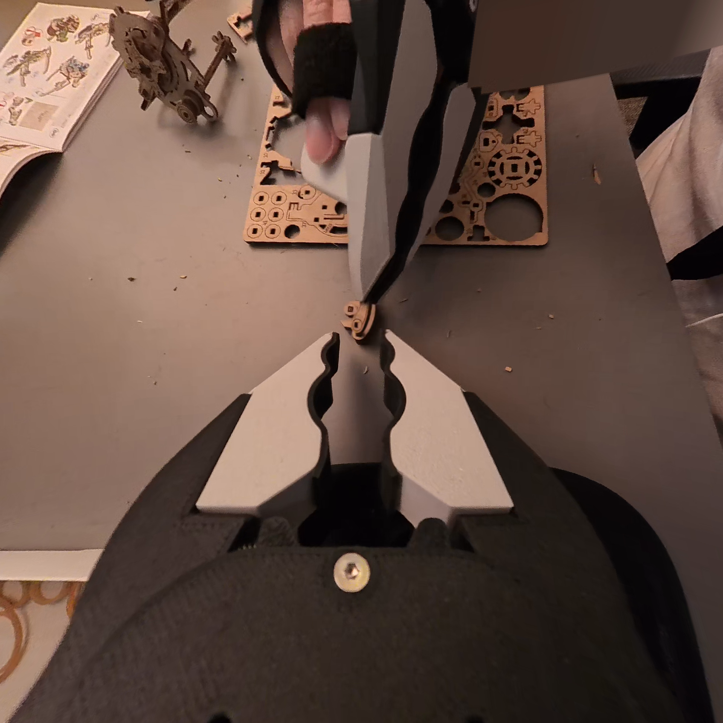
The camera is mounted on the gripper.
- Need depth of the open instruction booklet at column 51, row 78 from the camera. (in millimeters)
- 267 millimeters
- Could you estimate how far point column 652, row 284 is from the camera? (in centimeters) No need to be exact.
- 16 centimeters
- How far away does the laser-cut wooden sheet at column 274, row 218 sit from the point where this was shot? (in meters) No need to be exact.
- 0.19 meters
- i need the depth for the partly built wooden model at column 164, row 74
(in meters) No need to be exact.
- 0.20 meters
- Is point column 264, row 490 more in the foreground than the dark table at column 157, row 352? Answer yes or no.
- Yes
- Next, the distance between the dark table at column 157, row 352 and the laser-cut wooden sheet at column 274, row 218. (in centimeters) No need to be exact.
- 11 centimeters
